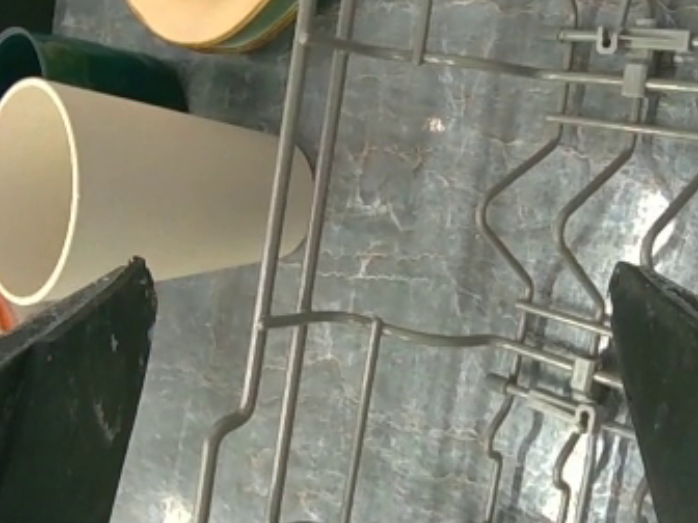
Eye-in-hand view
How far away from the viewer does the surface at (x=655, y=237) sit (centimetres)? Digits only.
27.1
How far away from the viewer does the surface at (x=528, y=301) sit (centimetres)? Digits only.
30.4
How far away from the viewer does the surface at (x=38, y=3) sit (centimetres)? Digits only.
56.3
How far away from the viewer does the surface at (x=341, y=73) sit (centimetres)? Digits only.
28.7
